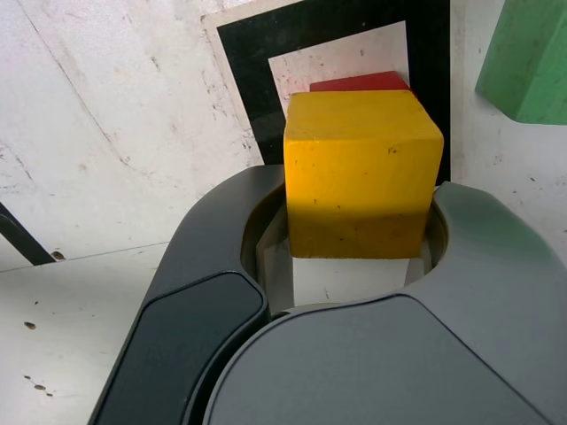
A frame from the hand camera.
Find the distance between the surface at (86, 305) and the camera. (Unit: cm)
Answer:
28.1 cm
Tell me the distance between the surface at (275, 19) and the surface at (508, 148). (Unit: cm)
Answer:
13.2 cm
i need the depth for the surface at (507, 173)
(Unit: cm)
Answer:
18.5 cm
